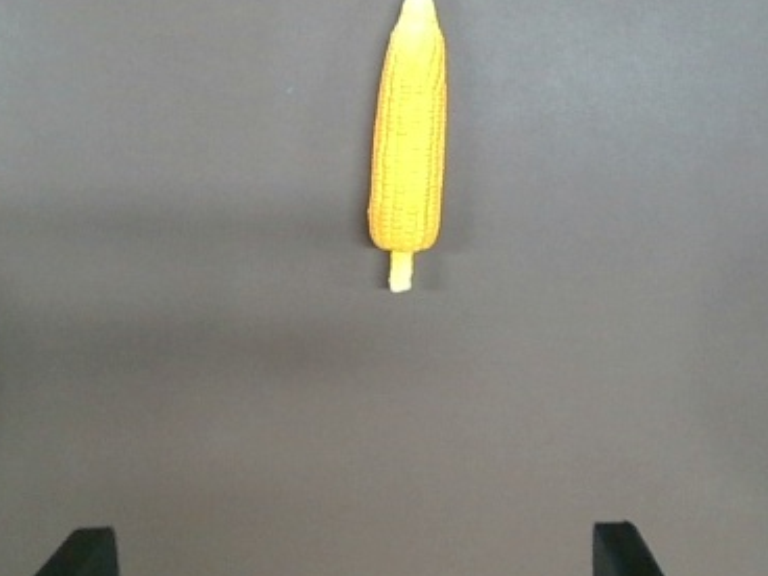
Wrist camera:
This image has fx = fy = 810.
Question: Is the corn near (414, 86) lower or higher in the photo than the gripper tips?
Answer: In the photo, the corn near (414, 86) appears higher than the gripper tips.

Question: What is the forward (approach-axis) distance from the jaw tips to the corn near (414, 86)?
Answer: 0.384 m more.

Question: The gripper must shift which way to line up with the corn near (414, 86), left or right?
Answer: I'd say right.

